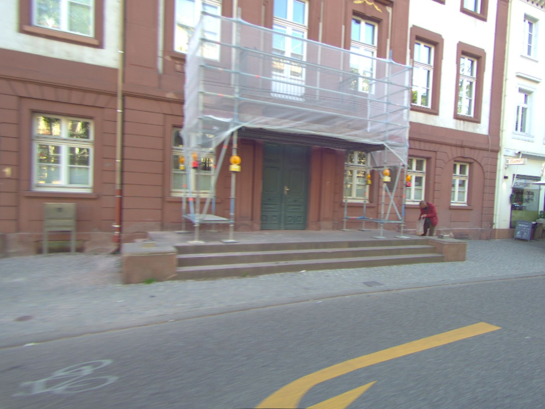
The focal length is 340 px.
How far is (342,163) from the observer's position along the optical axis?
1042 centimetres

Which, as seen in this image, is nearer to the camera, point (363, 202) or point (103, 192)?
point (103, 192)

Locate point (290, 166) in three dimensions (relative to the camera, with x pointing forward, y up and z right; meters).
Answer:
(9.87, 1.06, 0.54)

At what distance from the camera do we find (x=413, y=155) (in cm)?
1241

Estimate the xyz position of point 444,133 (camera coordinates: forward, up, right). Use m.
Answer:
(12.63, 2.57, 6.50)

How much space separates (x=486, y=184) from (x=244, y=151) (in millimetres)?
10856

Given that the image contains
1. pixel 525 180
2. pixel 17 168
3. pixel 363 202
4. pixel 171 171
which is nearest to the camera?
pixel 17 168

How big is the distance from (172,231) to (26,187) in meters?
3.17

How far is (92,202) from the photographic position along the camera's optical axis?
7786 mm

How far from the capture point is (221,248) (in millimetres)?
6818

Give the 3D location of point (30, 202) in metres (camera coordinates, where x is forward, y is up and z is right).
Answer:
(7.31, 0.03, -5.25)

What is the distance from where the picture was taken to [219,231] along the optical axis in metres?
8.26

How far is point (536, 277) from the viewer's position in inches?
291

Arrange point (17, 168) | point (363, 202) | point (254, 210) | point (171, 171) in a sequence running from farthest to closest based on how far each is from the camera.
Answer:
point (363, 202)
point (254, 210)
point (171, 171)
point (17, 168)

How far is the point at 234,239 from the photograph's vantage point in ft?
23.3

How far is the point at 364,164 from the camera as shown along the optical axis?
10.5 metres

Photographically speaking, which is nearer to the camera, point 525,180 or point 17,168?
point 17,168

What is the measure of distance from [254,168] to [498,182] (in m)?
11.3

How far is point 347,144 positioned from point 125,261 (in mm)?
6661

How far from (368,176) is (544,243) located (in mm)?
7087

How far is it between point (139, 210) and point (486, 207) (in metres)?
13.5

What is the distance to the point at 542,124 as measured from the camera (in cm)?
1535

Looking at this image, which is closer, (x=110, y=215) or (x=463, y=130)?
(x=110, y=215)
